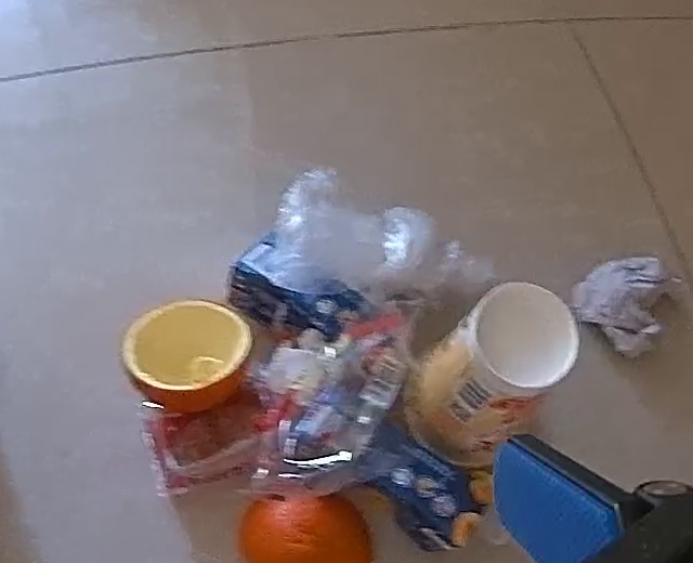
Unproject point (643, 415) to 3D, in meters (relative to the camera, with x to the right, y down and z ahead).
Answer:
(0.205, 0.092, 0.522)

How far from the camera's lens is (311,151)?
59.8 cm

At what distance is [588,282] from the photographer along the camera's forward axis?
0.55 meters

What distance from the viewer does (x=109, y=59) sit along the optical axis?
2.047 ft

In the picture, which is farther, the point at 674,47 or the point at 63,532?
the point at 674,47

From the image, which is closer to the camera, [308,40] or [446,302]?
[446,302]

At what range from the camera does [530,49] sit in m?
0.67

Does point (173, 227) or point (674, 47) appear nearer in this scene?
point (173, 227)

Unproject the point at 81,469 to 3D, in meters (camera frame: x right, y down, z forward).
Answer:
(-0.161, 0.118, 0.470)

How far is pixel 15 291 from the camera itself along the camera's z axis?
0.52m

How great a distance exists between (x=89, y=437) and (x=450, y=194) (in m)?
0.31

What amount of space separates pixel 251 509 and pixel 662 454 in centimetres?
27.5

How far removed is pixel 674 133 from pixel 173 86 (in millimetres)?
421

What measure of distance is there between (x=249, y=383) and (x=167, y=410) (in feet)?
0.17

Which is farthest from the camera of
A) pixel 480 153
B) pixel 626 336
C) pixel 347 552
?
pixel 480 153

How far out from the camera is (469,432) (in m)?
0.44

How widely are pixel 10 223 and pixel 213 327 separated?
184 millimetres

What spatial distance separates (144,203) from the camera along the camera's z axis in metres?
0.56

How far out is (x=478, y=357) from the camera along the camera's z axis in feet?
1.30

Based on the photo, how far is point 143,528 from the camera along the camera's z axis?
457 mm

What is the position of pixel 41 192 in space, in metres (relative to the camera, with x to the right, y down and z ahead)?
(-0.223, -0.065, 0.559)

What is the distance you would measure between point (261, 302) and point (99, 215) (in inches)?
5.74

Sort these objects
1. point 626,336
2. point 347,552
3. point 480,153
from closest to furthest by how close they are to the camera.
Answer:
point 347,552
point 626,336
point 480,153
